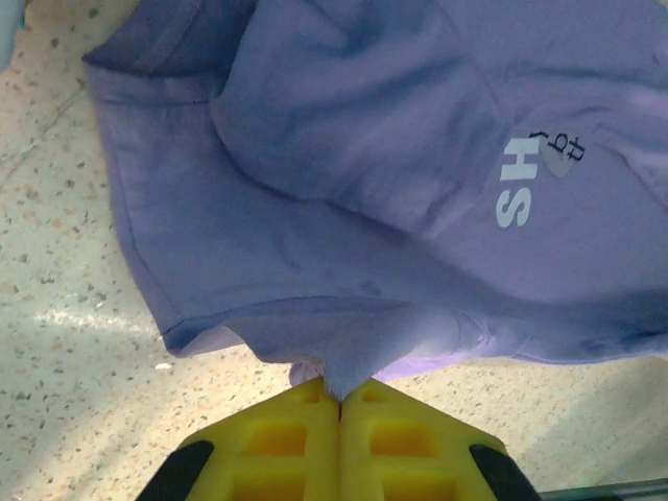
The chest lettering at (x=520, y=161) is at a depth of 272 millimeters.
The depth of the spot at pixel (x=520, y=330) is 300 millimeters.
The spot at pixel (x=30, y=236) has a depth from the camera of 167 millimeters.
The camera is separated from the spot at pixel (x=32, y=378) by 183 millimeters.
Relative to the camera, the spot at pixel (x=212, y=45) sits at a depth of 174 millimeters.
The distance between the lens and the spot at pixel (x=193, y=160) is 185 millimeters.
